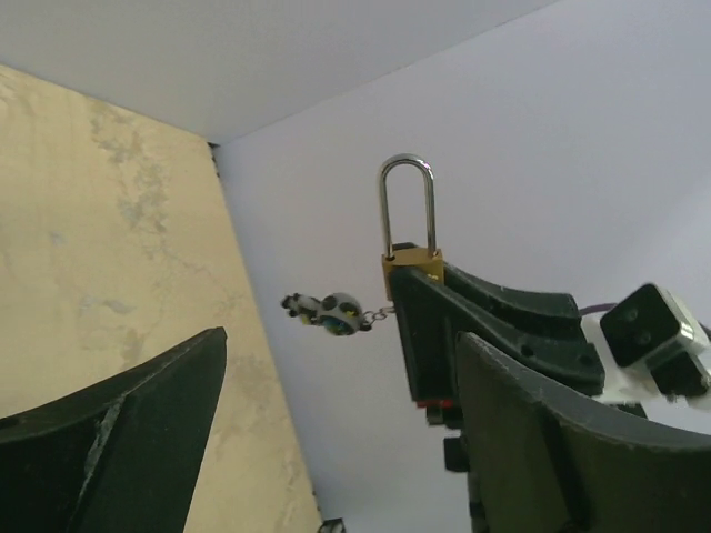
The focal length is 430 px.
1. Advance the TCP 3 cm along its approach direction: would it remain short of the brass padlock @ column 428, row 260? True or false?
true
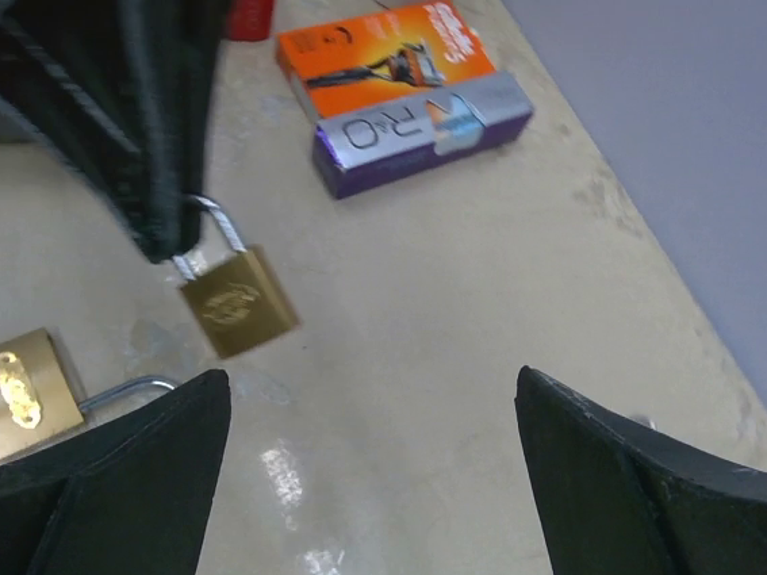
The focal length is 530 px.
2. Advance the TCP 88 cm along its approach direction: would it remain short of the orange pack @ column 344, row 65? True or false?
false
